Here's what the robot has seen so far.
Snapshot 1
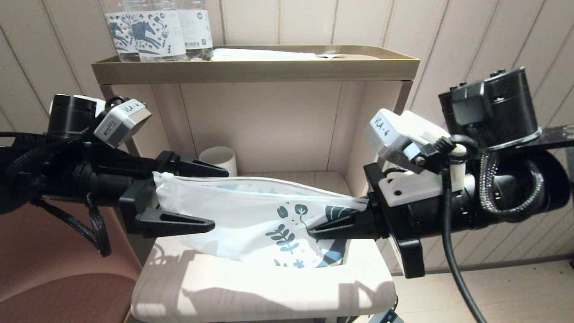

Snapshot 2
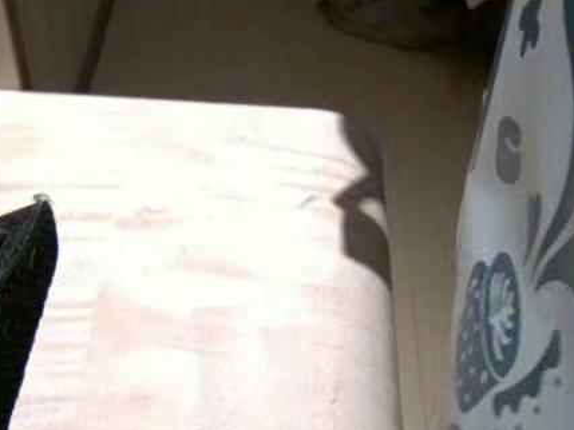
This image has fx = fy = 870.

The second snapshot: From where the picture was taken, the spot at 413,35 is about 1.84m away.
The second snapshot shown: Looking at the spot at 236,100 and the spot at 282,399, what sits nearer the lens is the spot at 282,399.
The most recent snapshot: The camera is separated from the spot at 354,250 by 0.41m.
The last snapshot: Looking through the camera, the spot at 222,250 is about 0.40m away.
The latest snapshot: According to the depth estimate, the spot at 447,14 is 1.87m from the camera.
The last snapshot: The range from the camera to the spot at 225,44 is 1.80m.
